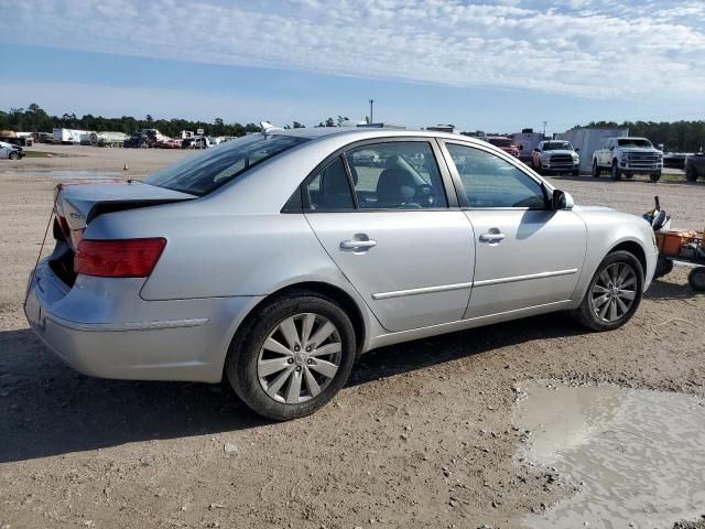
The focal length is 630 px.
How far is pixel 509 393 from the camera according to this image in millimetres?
4195

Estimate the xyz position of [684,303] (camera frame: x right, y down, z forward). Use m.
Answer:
(3.43, 0.40, 6.48)

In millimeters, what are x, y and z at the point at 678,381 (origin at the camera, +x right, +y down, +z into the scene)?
(2330, 840, 4488)

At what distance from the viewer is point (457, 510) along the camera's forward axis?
2918 millimetres

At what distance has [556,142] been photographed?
3531 cm

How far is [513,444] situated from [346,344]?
3.66ft

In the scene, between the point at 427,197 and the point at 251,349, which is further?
the point at 427,197

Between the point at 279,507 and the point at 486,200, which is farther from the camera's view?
the point at 486,200

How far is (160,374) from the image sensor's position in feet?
10.9

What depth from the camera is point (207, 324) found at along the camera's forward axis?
10.8ft

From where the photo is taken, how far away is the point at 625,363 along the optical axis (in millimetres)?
4793

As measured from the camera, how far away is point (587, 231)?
500 cm

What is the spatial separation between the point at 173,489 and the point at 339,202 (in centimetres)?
184

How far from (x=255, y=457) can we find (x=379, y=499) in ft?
2.40

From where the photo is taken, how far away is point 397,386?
13.9 ft

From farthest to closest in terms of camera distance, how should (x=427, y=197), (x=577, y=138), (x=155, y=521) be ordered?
1. (x=577, y=138)
2. (x=427, y=197)
3. (x=155, y=521)

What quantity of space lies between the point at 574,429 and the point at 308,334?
66.5 inches

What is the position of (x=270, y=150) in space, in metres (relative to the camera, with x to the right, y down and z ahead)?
(-0.51, -0.71, 3.93)

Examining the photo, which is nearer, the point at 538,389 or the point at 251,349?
the point at 251,349

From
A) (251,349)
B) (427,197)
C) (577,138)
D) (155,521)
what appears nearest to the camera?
(155,521)

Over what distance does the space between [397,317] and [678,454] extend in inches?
69.8

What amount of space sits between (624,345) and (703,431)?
1448 mm

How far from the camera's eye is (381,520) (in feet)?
9.26
